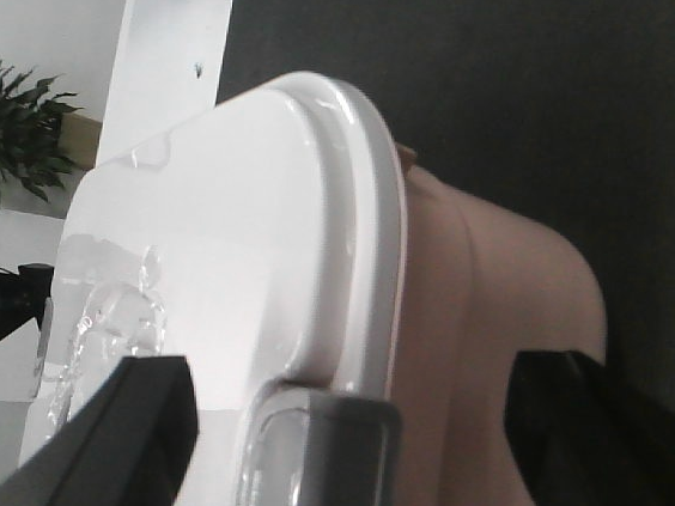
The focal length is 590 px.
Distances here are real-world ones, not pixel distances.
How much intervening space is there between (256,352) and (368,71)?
0.988ft

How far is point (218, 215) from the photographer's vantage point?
16.8cm

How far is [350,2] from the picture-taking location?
0.424 meters

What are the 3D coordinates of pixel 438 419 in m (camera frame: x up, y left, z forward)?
(-0.044, -0.026, 0.158)

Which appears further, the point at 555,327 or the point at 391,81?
the point at 391,81

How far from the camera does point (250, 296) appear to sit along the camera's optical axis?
141 millimetres

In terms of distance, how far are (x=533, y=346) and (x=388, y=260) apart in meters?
0.089

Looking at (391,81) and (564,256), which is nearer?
(564,256)

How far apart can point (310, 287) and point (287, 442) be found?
31 millimetres

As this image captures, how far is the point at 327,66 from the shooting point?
44.6cm

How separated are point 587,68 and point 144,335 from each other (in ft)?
0.696

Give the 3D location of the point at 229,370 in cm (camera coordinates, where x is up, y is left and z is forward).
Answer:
(-2.8, 2.6, 14.3)

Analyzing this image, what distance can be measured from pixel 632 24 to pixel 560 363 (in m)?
0.198

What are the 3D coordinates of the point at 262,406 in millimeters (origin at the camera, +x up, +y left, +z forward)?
(-31, 15, 122)

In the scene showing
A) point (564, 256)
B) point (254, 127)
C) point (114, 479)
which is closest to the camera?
point (114, 479)

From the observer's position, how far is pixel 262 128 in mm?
158

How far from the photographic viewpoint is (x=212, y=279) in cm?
16.2

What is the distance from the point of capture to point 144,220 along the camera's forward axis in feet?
0.694

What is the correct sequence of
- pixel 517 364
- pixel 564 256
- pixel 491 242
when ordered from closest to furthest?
1. pixel 517 364
2. pixel 491 242
3. pixel 564 256

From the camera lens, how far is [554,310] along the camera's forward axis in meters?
0.198

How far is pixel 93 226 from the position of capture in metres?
0.267

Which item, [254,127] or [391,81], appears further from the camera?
[391,81]

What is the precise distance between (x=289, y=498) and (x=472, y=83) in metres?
0.265
